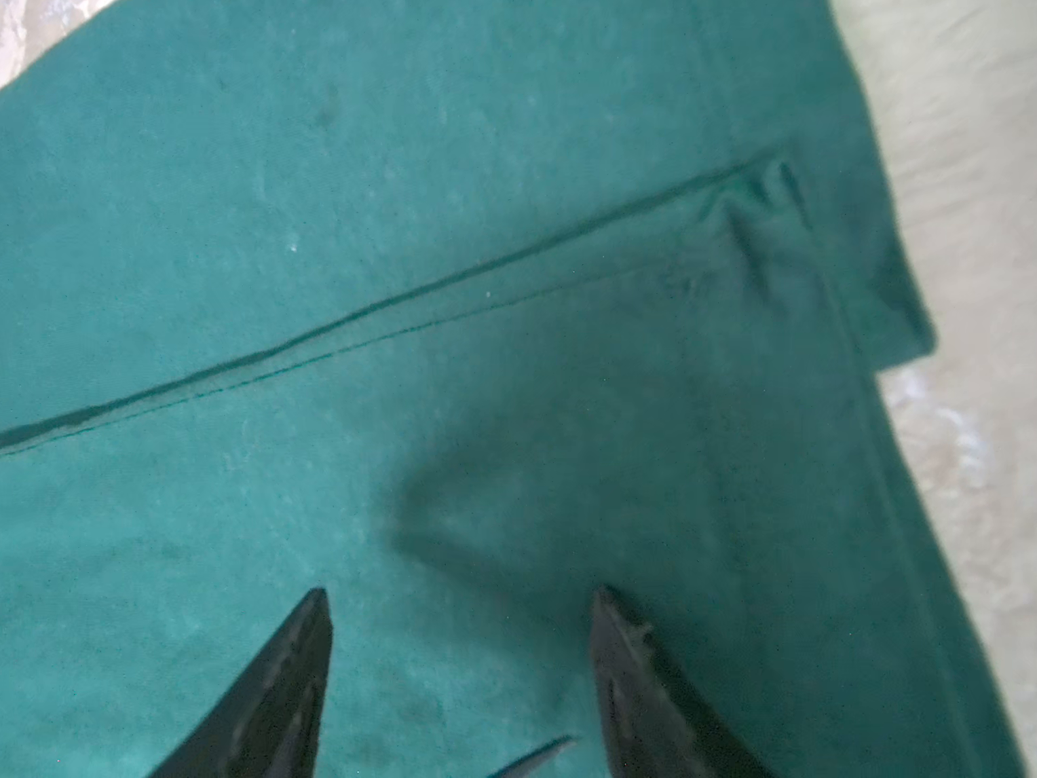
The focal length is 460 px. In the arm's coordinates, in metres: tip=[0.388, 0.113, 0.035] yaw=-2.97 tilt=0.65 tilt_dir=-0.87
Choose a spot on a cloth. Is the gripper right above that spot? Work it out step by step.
Cloth: at (408, 290)
Going straight down, the gripper lands at: (483, 592)
Gap right in the picture: about -0.016 m
Gap up in the picture: about 0.070 m
Picture right, in the arm's axes = (cos(yaw), sin(yaw)) = (cos(-2.97), sin(-2.97)) = (-0.985, -0.171)
Picture up, in the arm's axes = (-sin(yaw), cos(yaw)) = (0.171, -0.985)
Move = gap right * picture right + gap up * picture up = -0.016 * (-0.985, -0.171) + 0.070 * (0.171, -0.985) = (0.028, -0.066) m
New position = tip + move = (0.388, 0.113) + (0.028, -0.066) = (0.416, 0.047) m
Length of the move = sqrt(0.028^2 + (-0.066)^2) = 0.072 m
Lined up (within 0.02 m)? 0.072 >= 0.02, so no
